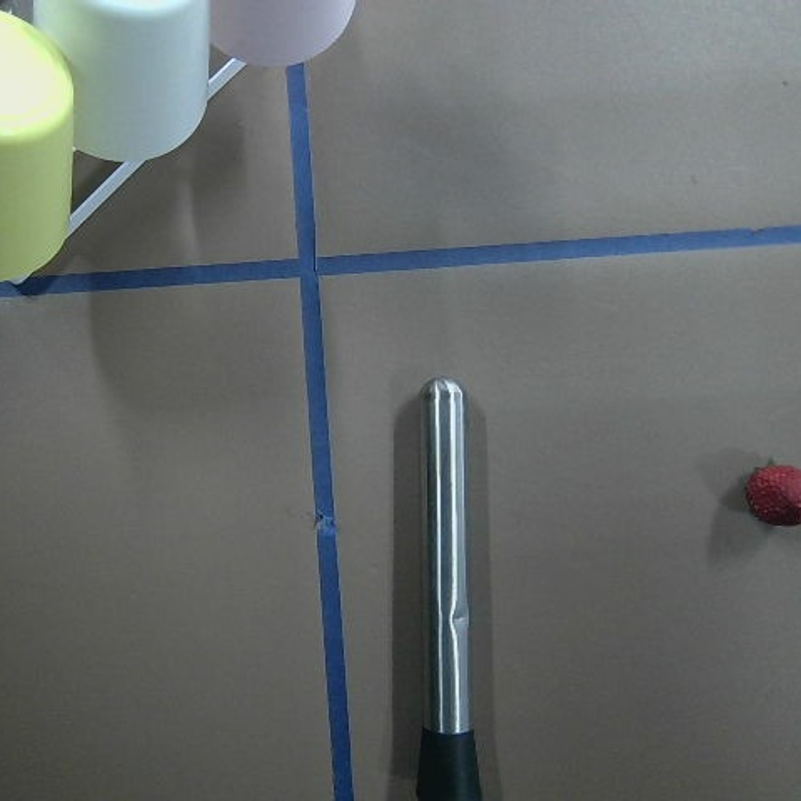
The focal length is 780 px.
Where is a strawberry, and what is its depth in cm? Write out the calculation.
Pixel: (781, 493)
Edge pixels: (780, 464), (780, 524)
Apparent size = 524 − 464 = 60 px
True size ≈ 2.9 cm
Depth = focal length × true size / apparent size = 780 × 2.9 / 60 = 37.7 cm
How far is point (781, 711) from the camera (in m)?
0.39
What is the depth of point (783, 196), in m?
0.40
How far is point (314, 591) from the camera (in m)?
0.40
